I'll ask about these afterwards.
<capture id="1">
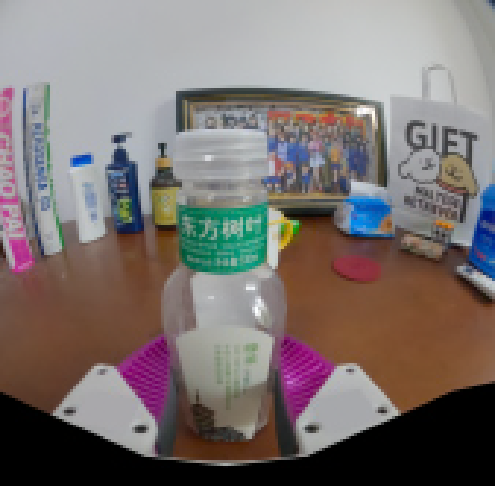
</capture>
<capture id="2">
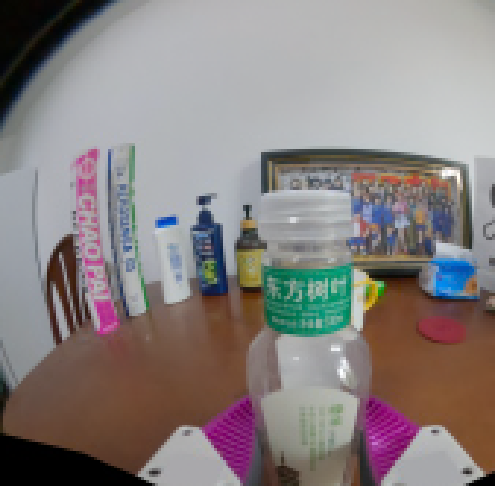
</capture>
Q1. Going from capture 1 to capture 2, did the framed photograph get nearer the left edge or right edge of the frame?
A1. Right edge

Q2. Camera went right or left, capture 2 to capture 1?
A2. Right

